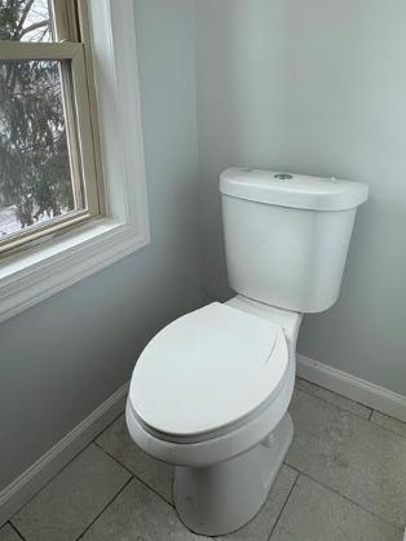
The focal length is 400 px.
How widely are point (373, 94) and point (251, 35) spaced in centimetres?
42

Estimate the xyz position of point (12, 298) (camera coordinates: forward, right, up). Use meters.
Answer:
(0.98, -0.48, -0.06)

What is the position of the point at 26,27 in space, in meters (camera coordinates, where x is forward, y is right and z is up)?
(0.91, -0.48, 0.65)

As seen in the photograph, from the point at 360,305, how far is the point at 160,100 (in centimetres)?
94

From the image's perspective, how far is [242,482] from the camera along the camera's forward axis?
1198 mm

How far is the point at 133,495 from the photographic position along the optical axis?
1273 mm

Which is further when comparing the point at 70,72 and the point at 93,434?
the point at 93,434

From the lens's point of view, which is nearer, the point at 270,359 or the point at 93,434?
the point at 270,359

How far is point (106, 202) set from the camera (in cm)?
125

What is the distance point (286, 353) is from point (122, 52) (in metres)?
0.94

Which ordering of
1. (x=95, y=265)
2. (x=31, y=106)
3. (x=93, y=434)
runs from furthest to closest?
(x=93, y=434) → (x=95, y=265) → (x=31, y=106)

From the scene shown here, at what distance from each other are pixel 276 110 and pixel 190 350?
0.79 metres

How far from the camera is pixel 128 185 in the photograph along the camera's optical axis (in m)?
1.20

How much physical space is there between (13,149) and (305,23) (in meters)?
0.93

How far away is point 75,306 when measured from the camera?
1.17 metres

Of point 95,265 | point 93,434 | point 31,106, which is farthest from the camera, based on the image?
point 93,434

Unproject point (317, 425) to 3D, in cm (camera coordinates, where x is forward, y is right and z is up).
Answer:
(150, 36, -48)

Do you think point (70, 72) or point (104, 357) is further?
point (104, 357)

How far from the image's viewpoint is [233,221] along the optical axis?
127cm

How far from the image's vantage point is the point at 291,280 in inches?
49.1

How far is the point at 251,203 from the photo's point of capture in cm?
120

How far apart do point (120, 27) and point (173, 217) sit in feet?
2.21

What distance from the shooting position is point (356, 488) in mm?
1321
